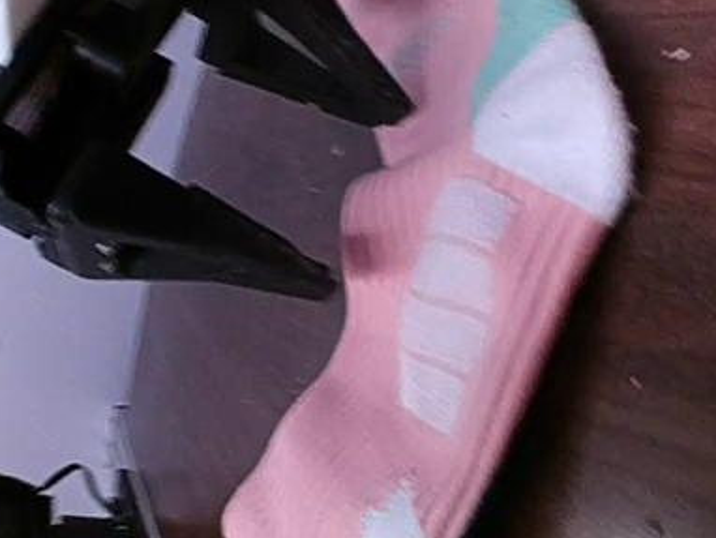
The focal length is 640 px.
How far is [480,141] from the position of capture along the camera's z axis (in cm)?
14.9

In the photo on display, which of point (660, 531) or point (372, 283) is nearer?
point (660, 531)

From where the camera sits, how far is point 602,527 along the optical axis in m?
0.11

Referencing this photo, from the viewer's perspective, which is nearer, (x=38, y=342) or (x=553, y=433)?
(x=553, y=433)

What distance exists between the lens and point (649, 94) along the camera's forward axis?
4.60 inches

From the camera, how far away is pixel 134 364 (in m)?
0.48

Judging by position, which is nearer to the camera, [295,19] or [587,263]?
[587,263]

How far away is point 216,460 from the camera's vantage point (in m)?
0.29

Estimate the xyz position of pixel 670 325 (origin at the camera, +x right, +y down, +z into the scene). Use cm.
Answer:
(5.7, 1.0, 10.6)

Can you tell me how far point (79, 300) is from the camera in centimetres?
62.5

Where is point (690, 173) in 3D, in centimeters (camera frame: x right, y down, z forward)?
(6.2, -1.8, 10.6)

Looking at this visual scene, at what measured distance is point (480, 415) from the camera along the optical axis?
132 millimetres

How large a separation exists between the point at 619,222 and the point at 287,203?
17.7cm

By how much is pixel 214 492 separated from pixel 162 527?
108 millimetres

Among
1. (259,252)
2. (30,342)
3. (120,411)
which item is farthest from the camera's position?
(30,342)

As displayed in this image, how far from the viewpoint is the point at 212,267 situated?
163mm

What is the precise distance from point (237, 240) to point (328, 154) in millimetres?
95

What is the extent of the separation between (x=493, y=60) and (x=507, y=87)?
0.01 meters

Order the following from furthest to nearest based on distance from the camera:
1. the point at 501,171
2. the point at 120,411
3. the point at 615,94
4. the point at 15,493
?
the point at 120,411 → the point at 15,493 → the point at 501,171 → the point at 615,94

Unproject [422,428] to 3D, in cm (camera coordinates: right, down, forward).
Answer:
(1.5, 3.8, 15.0)

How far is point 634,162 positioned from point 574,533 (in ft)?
0.25

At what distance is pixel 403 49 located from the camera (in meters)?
0.19

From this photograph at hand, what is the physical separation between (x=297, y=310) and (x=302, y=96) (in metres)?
0.08
